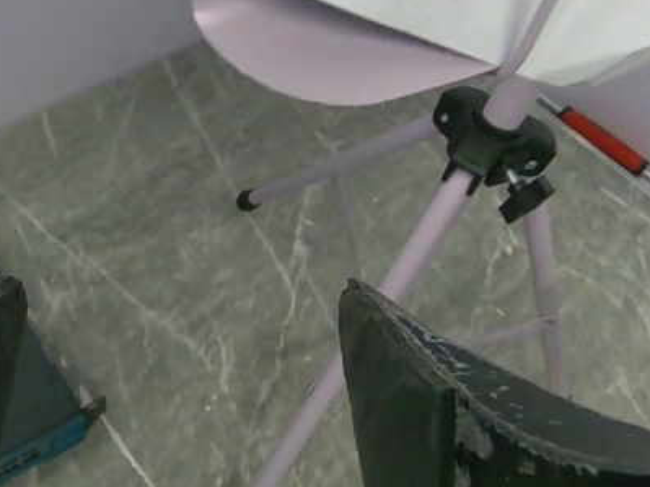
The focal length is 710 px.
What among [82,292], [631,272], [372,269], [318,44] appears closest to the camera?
[318,44]

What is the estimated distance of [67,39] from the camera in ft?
2.078

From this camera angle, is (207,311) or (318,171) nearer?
(207,311)

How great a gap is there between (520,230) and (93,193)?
16.36 inches

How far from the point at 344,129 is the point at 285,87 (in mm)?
607

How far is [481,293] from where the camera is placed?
26.48 inches

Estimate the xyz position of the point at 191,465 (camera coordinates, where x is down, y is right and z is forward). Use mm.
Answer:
(161, -98, 512)

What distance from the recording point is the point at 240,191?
0.670 m

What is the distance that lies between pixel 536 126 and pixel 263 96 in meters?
0.429

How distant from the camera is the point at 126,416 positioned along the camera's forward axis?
1.701 ft

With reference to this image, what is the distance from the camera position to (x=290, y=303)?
61.3 centimetres

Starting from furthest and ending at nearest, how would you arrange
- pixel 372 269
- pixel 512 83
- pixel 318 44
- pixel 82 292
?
pixel 372 269 > pixel 82 292 > pixel 512 83 > pixel 318 44

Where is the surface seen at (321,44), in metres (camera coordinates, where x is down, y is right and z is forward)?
(-0.045, -0.001, 0.159)

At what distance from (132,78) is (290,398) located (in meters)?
0.379

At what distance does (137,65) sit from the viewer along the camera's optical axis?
0.730 metres

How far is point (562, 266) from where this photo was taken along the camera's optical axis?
2.354 ft

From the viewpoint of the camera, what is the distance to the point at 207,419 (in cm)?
53.5

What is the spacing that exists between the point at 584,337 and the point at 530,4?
554mm

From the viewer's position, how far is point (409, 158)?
751 mm

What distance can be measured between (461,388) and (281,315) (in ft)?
1.699

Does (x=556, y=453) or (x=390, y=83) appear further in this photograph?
(x=390, y=83)

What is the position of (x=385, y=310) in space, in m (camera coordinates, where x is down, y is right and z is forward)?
(0.011, 0.010, 0.123)

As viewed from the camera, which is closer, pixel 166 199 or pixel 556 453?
pixel 556 453
